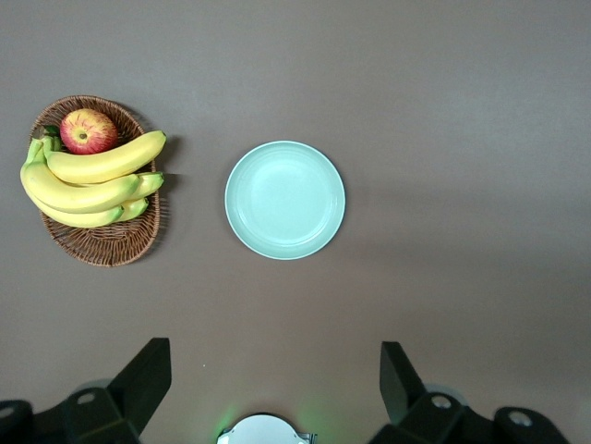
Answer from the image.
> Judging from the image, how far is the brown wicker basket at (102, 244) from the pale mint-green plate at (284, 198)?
13.0 in
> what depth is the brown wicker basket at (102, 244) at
24.6 in
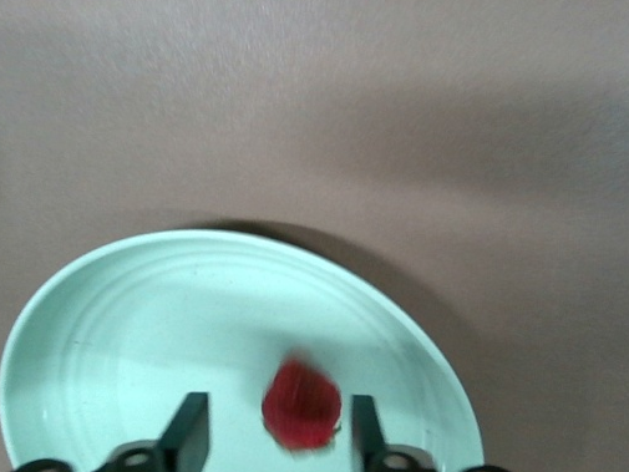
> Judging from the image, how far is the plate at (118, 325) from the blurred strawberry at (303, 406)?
3.6 in
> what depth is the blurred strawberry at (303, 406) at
6.2 in
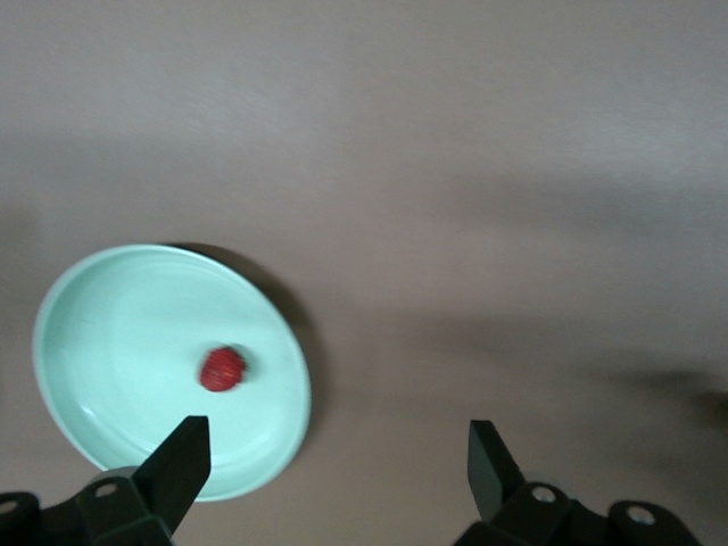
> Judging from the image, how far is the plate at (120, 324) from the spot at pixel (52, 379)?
2.4 in
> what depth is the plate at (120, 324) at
12.7 in
